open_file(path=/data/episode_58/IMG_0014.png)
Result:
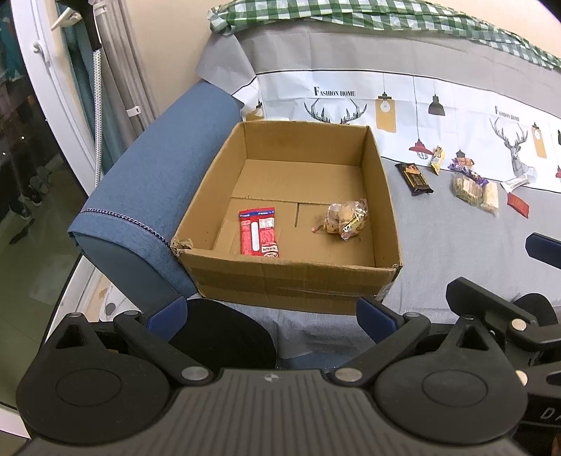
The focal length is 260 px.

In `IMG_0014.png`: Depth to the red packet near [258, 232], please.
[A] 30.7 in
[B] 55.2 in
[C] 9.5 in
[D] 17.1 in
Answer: [D]
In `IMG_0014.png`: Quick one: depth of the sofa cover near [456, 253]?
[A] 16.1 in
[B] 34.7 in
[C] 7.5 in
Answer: [A]
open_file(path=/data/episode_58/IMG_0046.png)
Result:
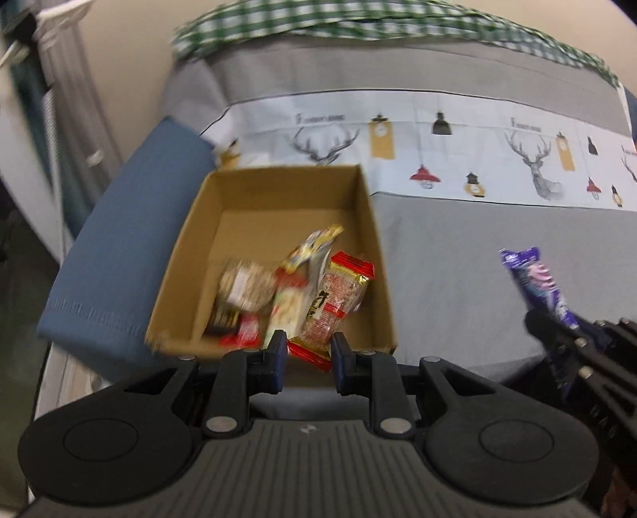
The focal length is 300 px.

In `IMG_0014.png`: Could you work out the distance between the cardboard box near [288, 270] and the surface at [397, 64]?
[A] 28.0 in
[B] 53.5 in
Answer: [A]
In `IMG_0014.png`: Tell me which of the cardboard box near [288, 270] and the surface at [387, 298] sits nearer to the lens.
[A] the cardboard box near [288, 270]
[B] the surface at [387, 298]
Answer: [A]
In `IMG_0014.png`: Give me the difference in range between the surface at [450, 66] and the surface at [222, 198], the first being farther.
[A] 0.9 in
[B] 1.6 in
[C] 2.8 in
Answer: [C]
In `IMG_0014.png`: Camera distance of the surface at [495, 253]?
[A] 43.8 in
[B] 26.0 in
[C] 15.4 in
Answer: [C]
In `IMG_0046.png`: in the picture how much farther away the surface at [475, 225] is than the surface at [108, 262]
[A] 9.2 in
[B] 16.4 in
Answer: [A]
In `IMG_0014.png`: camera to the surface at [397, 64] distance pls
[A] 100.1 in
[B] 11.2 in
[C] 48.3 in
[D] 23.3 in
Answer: [D]
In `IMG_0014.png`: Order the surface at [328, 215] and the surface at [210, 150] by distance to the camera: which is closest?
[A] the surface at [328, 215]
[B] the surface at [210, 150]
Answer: [A]
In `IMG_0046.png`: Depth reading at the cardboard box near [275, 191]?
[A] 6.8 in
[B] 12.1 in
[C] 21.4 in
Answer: [C]
